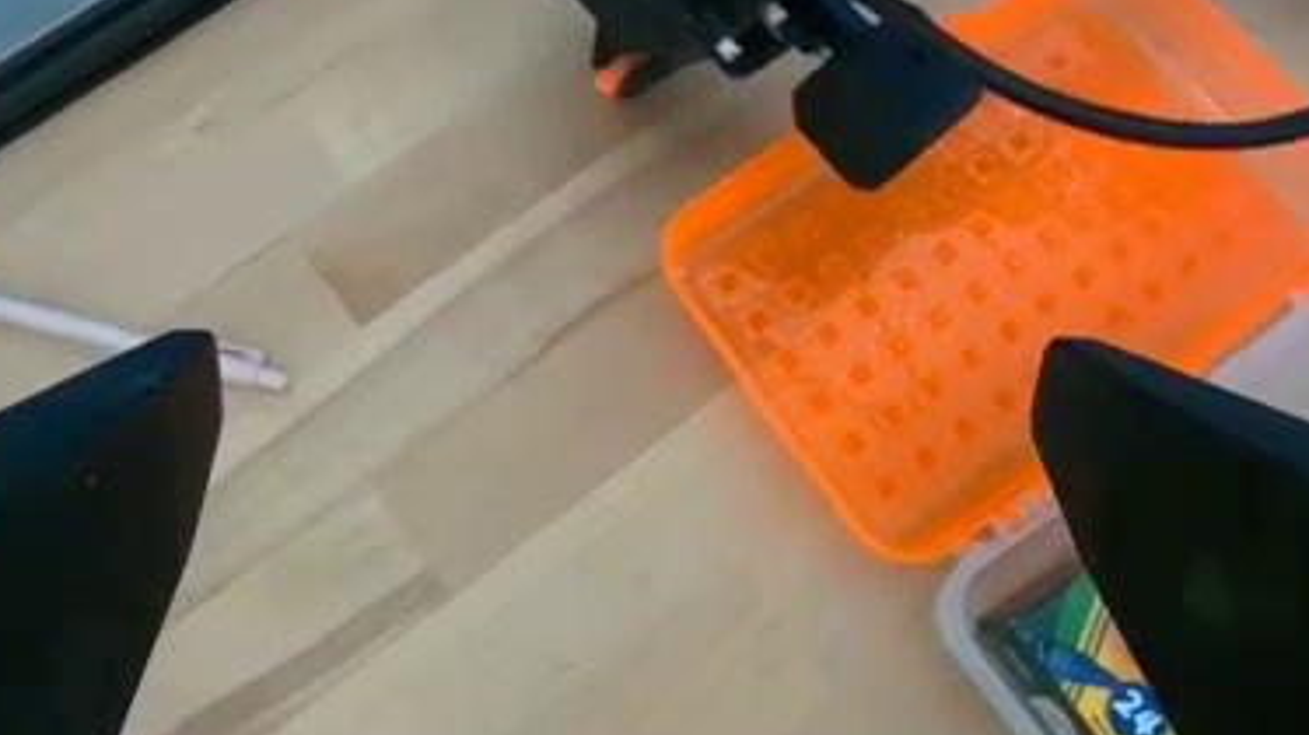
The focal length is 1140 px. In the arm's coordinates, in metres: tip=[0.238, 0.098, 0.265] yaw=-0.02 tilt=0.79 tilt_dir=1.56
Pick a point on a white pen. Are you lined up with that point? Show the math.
White pen: pixel (1, 306)
Going straight down, the gripper lands at: (567, 643)
Error right in the picture ≈ -0.203 m
Error up in the picture ≈ 0.114 m
Picture right, in the arm's axes = (cos(yaw), sin(yaw)) = (cos(-0.02), sin(-0.02)) = (1.000, -0.020)
Picture up, in the arm's axes = (-sin(yaw), cos(yaw)) = (0.020, 1.000)
Move = error right * picture right + error up * picture up = -0.203 * (1.000, -0.020) + 0.114 * (0.020, 1.000) = (-0.201, 0.118) m
New position = tip + move = (0.238, 0.098) + (-0.201, 0.118) = (0.037, 0.216) m
Distance to move = sqrt((-0.201)^2 + 0.118^2) = 0.233 m
Lined up (within 0.02 m)? 0.233 >= 0.02, so no
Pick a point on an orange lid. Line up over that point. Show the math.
Orange lid: pixel (880, 302)
Going straight down, the gripper lands at: (567, 643)
Error right in the picture ≈ 0.109 m
Error up in the picture ≈ 0.109 m
Picture right, in the arm's axes = (cos(yaw), sin(yaw)) = (cos(-0.02), sin(-0.02)) = (1.000, -0.020)
Picture up, in the arm's axes = (-sin(yaw), cos(yaw)) = (0.020, 1.000)
Move = error right * picture right + error up * picture up = 0.109 * (1.000, -0.020) + 0.109 * (0.020, 1.000) = (0.111, 0.107) m
New position = tip + move = (0.238, 0.098) + (0.111, 0.107) = (0.349, 0.205) m
Distance to move = sqrt(0.111^2 + 0.107^2) = 0.154 m
Lined up to begin with (within 0.02 m)? 0.154 >= 0.02, so no
